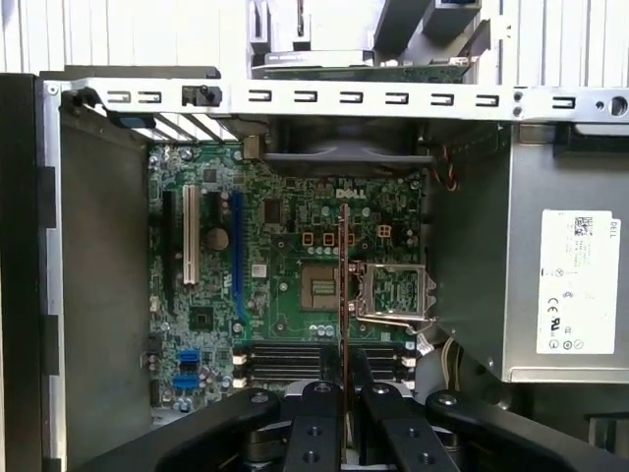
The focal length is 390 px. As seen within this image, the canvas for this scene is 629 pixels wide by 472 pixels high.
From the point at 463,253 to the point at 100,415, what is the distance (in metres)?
0.286

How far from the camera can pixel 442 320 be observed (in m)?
0.311

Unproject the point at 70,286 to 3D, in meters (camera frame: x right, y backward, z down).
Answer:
(-0.156, -0.246, 0.029)

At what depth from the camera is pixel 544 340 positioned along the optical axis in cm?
21.0

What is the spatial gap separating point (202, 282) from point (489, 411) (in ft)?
0.946

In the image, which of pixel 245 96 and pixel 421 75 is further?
pixel 421 75

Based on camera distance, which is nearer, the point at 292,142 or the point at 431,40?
the point at 292,142

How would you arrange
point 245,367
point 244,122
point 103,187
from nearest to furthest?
point 244,122, point 103,187, point 245,367

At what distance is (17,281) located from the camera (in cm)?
19.4

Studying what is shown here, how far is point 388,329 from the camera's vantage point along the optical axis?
354mm

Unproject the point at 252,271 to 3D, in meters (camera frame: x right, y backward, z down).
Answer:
(-0.057, -0.351, 0.028)

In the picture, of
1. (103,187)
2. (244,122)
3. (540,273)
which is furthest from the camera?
(103,187)

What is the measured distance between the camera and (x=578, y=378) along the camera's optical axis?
0.212 metres

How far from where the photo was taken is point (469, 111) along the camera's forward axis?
0.188 meters

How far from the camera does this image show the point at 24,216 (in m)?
0.192

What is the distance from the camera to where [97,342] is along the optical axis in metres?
0.276

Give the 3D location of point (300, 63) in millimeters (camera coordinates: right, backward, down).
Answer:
(-11, -276, -127)

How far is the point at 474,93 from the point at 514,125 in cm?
3.4

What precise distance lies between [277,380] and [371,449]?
10.04 inches

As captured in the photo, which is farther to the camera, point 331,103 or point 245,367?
point 245,367

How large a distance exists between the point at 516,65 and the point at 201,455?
1.310 ft

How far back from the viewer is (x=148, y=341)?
34.8 cm

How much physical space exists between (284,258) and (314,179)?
0.075 m
